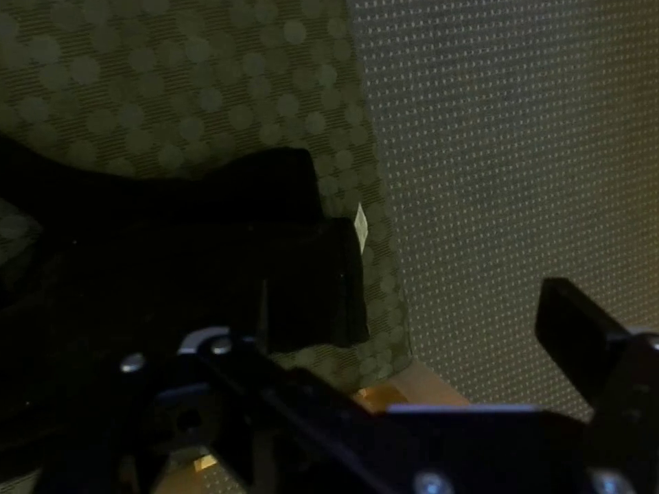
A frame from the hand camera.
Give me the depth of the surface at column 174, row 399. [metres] About 0.109 metres.
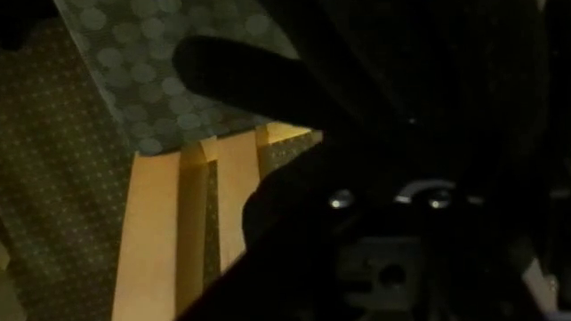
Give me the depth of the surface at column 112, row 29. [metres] About 0.404 metres.
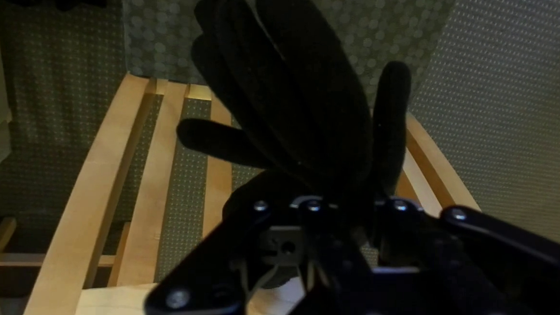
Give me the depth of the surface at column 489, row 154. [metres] About 1.580 metres.
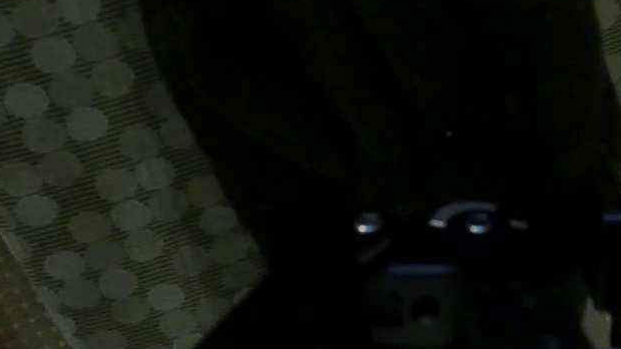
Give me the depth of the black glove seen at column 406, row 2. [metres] About 0.157 metres.
